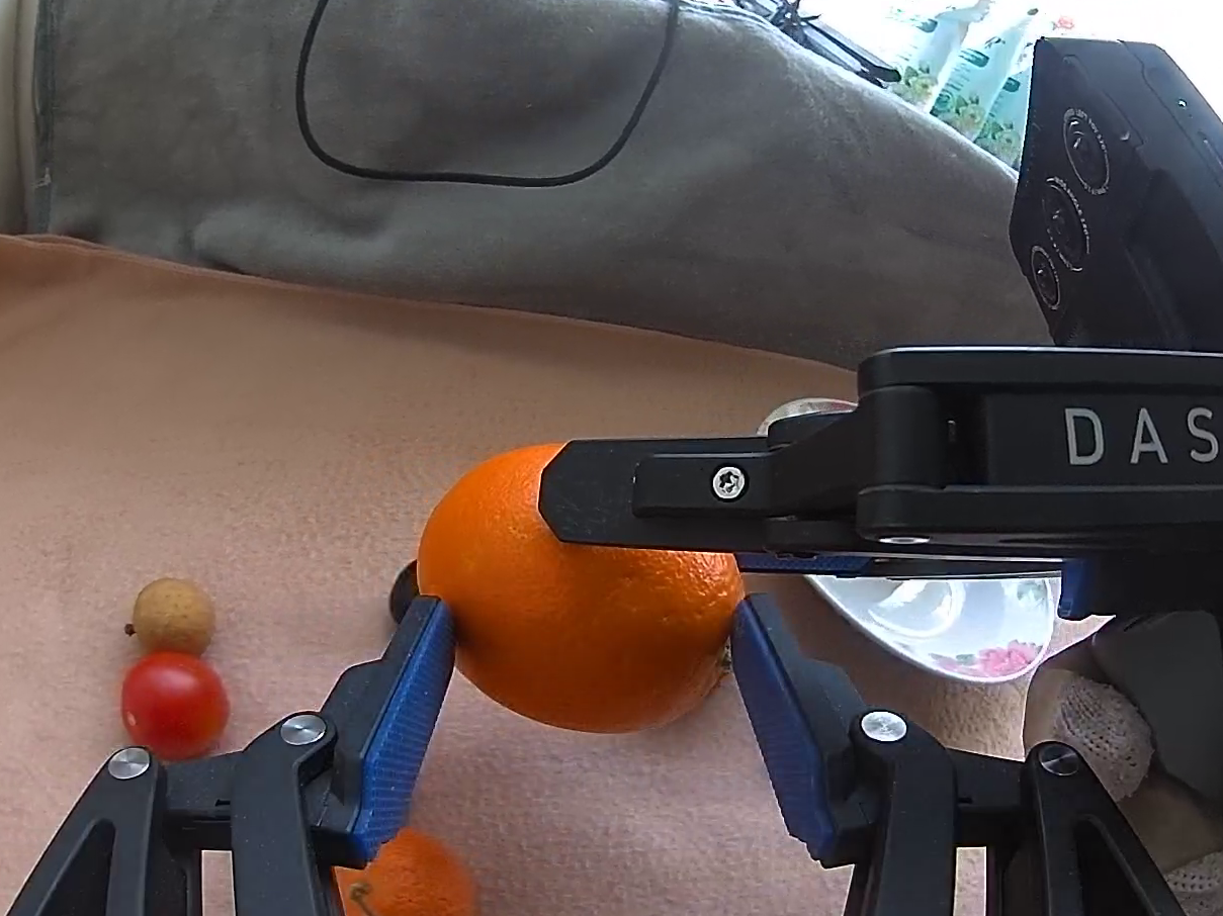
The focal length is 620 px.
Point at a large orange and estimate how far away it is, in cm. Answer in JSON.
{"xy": [597, 639], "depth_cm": 11.4}
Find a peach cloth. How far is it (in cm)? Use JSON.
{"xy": [102, 420], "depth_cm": 20.6}
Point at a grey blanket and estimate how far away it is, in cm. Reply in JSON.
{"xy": [777, 205], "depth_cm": 29.4}
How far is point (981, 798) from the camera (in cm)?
6.2
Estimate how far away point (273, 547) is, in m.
0.197
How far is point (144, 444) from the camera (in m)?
0.206
